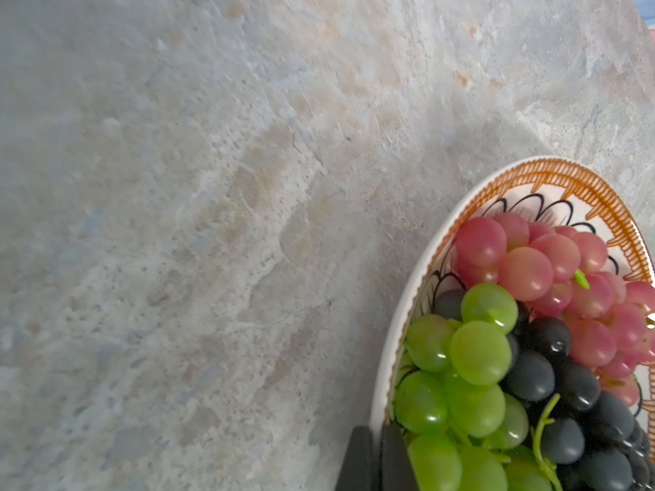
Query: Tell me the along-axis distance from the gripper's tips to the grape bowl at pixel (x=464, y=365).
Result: About 15 mm along the axis.
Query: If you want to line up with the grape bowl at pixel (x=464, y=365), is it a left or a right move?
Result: Should be right.
